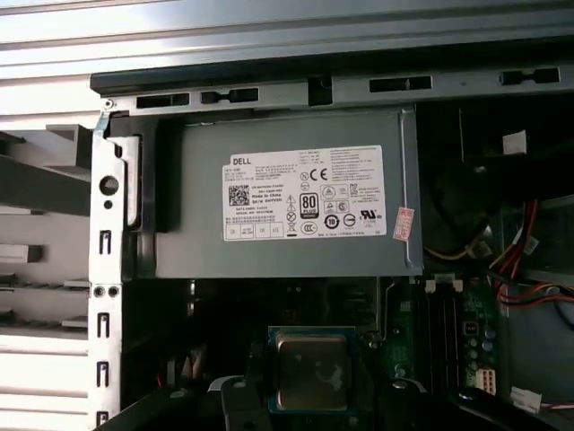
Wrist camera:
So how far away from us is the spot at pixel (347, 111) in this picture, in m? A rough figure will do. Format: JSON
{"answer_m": 0.17}
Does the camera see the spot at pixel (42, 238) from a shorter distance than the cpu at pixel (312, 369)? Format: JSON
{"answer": false}
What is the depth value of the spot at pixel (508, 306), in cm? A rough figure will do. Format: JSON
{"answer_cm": 27}
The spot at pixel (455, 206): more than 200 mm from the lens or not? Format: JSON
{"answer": true}
